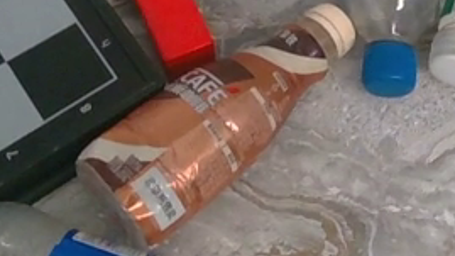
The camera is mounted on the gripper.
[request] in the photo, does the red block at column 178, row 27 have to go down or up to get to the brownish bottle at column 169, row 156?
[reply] down
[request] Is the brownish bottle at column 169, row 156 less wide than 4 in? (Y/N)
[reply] Y
